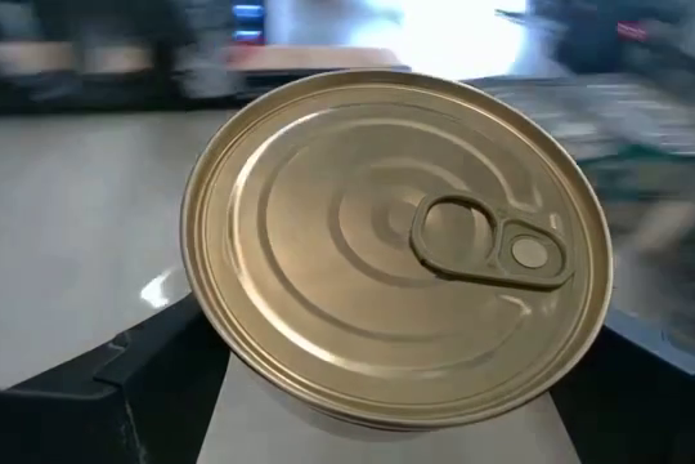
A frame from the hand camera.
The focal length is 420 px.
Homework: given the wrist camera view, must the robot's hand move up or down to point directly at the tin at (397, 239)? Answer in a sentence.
Seen from the hand camera, aiming at the tin calls for a shift up.
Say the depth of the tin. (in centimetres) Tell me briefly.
The tin sits 8.6 centimeters from the camera.
